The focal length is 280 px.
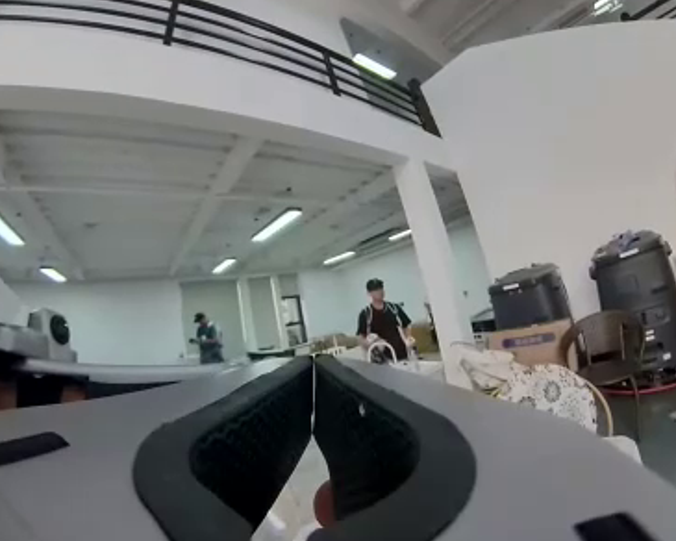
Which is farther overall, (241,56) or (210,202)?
(210,202)

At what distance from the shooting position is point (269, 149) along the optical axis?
2.181 metres

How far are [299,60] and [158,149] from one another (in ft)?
4.754

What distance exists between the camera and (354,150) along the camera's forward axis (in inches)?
81.68

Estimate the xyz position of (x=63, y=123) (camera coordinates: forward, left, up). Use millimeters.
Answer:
(1164, 1792, 894)

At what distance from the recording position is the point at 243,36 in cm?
173.2

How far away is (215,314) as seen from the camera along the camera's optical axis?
5.748 m

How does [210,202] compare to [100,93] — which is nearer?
[100,93]

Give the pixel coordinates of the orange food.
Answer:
[323,503]

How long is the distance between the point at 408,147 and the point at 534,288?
5.245 feet

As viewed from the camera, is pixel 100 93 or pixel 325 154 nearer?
pixel 100 93

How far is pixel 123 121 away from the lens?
1.368 m

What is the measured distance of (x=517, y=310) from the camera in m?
1.997

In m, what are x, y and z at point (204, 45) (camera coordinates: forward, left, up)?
(1.444, 0.930, 1.571)

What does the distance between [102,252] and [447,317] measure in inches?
185.46

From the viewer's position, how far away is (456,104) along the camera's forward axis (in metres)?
2.785

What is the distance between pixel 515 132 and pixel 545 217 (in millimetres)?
887

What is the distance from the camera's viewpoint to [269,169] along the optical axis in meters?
2.521
